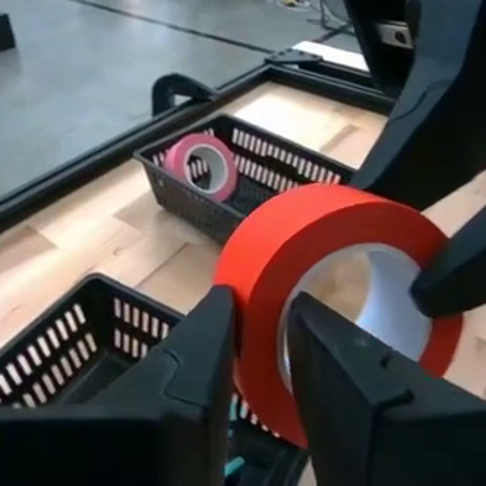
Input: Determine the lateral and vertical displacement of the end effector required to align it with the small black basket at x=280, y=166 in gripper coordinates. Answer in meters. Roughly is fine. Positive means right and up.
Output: (0.04, -0.04)
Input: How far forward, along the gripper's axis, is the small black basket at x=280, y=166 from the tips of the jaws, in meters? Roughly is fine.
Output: 0.32
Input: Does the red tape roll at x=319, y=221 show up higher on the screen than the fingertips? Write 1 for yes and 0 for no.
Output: 1
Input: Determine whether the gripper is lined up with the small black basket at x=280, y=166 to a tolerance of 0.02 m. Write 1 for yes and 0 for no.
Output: 0
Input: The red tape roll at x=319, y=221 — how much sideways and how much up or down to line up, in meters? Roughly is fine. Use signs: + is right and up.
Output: (0.01, 0.02)
